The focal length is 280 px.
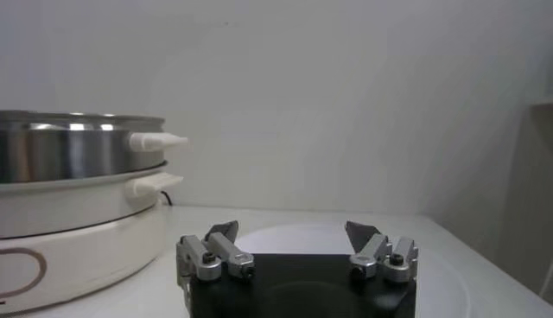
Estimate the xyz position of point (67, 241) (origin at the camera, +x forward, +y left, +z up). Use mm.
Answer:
(317, 239, -92)

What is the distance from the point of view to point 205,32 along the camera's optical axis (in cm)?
69.7

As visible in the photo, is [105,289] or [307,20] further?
[307,20]

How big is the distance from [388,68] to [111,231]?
2.123 ft

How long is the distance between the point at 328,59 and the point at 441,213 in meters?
0.478

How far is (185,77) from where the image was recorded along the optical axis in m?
0.716

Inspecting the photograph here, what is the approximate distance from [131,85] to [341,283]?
0.769 m

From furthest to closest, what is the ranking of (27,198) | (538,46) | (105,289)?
(538,46), (105,289), (27,198)

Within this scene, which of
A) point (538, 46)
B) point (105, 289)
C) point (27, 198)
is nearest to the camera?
point (27, 198)

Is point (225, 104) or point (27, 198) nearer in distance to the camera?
point (27, 198)

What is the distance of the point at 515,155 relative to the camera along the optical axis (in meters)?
0.675

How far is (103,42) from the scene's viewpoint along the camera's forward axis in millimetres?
723

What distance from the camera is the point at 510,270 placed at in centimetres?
71.8

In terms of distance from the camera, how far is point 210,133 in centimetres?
73.0

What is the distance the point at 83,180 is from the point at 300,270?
29.0 cm

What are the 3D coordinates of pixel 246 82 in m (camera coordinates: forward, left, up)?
(0.704, 0.082, 0.193)

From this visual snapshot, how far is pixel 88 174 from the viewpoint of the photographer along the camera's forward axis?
0.323 metres

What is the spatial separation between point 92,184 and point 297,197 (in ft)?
1.594

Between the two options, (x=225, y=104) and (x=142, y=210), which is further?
(x=225, y=104)

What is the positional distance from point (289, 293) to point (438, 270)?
36.0 cm

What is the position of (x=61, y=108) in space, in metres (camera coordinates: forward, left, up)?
(0.759, 0.590, 0.140)

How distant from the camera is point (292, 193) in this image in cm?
73.1

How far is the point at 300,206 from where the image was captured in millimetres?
733
